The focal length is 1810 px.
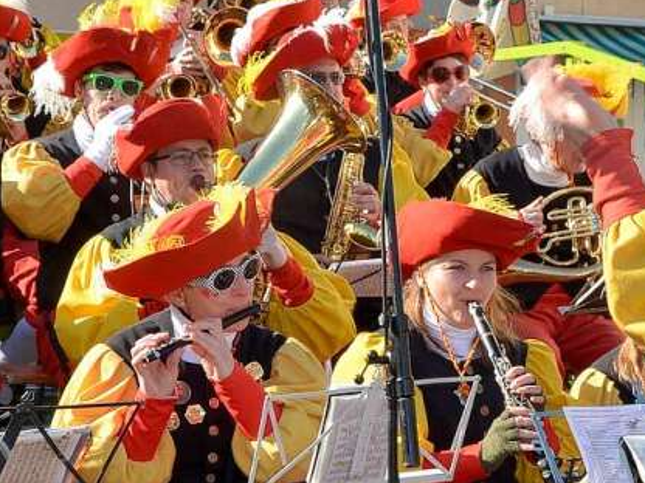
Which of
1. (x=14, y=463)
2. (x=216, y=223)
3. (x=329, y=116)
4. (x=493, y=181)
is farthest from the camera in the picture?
(x=493, y=181)

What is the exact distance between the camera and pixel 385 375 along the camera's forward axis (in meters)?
3.72

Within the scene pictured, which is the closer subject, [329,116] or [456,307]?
[456,307]

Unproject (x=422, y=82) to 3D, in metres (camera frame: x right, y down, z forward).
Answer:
(0.42, -0.66, 7.55)

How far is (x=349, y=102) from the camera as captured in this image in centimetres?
661

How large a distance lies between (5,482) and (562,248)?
332 cm

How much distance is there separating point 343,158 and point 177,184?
0.96 m

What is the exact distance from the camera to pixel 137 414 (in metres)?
4.00

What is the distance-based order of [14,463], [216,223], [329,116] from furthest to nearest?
[329,116] → [216,223] → [14,463]

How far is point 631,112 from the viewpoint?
10.8 m

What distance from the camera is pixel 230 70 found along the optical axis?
7.40m

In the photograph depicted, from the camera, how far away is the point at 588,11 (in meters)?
13.2

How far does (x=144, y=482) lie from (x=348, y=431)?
2.55 feet

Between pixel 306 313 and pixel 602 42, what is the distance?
26.9ft

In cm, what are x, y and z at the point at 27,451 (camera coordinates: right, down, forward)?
(-55, 39, 341)

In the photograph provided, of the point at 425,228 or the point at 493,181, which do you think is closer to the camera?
the point at 425,228

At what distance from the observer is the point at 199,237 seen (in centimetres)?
416

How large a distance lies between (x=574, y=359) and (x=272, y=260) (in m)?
1.46

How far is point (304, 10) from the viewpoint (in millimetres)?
7117

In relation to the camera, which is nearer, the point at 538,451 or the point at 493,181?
the point at 538,451

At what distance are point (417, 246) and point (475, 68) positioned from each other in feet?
13.3

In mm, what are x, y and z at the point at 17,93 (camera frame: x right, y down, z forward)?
(-1147, -555, 6959)

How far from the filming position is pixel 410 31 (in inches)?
330
